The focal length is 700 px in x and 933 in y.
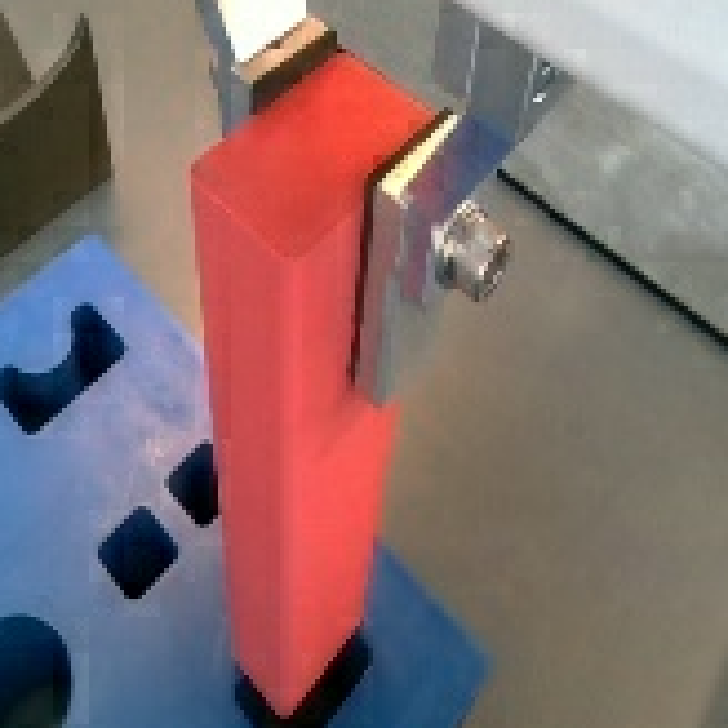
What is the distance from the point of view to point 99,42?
0.485 metres

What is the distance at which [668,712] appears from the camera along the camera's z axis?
29.2 centimetres

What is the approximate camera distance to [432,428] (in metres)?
0.351

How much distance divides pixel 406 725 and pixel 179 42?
40.0 cm

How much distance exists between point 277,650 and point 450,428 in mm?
179

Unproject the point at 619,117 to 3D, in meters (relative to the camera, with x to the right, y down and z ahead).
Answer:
(0.144, -0.104, 0.423)

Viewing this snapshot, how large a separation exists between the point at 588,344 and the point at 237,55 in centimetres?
30.0

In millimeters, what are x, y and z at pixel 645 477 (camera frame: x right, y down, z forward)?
(136, 42, 351)

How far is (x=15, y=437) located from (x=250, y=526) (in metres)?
0.146

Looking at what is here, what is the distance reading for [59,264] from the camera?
0.309m

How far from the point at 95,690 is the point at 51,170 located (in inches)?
9.68

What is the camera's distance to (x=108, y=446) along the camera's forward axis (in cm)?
26.5

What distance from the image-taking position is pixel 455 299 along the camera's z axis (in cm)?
39.6

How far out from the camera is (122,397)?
0.277 metres

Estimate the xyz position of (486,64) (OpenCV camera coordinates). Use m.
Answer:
(0.018, -0.034, 0.112)

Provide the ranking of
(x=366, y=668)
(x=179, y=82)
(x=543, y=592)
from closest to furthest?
(x=366, y=668) → (x=543, y=592) → (x=179, y=82)

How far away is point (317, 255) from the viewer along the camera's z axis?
11.8 centimetres

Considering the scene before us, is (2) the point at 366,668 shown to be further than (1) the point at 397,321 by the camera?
Yes

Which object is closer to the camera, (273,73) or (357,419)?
(273,73)

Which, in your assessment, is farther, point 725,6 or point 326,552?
point 326,552

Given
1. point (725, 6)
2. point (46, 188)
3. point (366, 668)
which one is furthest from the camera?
point (46, 188)

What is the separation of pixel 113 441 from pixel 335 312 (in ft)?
0.549

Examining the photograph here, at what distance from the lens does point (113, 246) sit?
390mm
